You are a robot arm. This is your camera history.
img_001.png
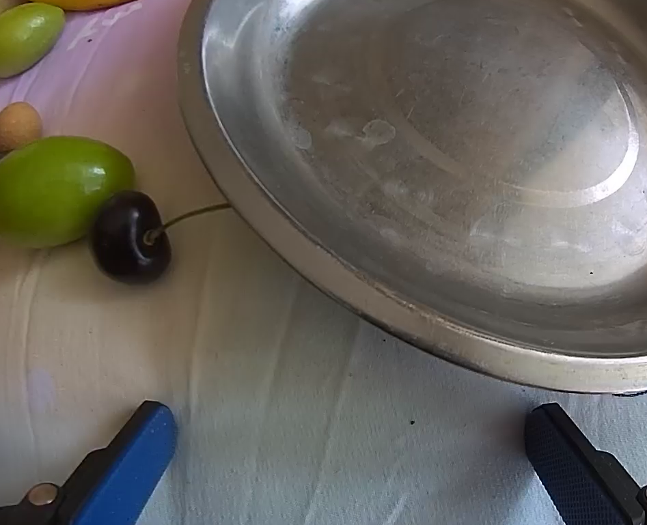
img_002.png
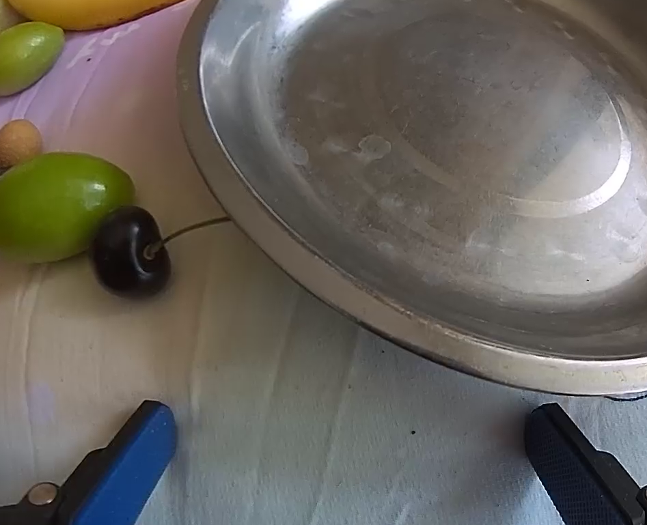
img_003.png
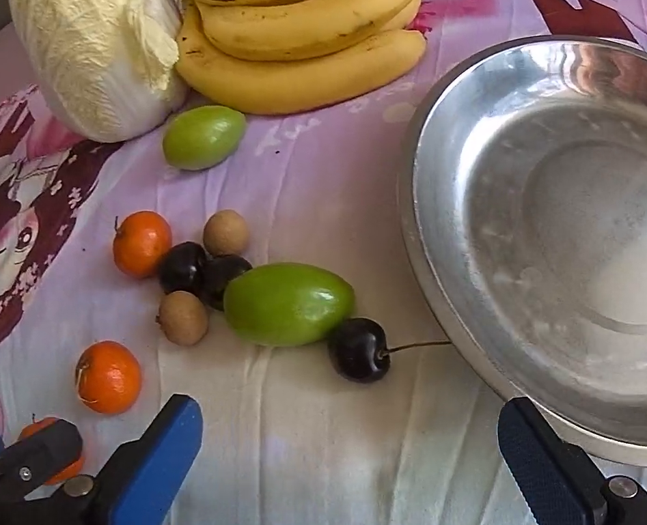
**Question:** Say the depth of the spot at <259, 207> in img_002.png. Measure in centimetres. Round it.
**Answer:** 9

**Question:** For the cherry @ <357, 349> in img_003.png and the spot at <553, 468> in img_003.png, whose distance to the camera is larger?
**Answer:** cherry @ <357, 349> in img_003.png

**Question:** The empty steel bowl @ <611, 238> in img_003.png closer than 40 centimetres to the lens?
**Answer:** Yes

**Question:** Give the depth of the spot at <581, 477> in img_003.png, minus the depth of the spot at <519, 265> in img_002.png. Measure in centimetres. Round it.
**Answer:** -5

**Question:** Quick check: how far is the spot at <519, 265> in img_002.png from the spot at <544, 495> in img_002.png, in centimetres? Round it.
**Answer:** 7

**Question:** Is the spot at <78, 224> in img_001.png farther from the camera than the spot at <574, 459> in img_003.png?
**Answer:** Yes

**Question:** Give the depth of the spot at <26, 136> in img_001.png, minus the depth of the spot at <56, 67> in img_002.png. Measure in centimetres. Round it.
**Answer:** -4

